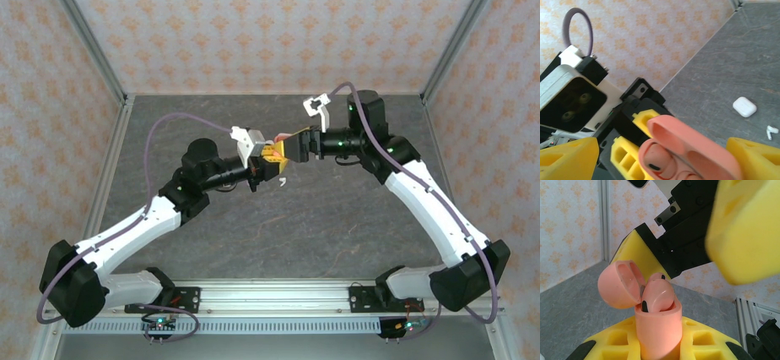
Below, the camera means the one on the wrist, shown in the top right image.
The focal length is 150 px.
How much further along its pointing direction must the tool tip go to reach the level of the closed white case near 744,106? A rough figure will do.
approximately 0.27 meters

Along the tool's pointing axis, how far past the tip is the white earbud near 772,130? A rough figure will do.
approximately 0.19 meters

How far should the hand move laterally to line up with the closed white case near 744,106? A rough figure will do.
right: 0.23 meters

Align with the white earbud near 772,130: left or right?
right

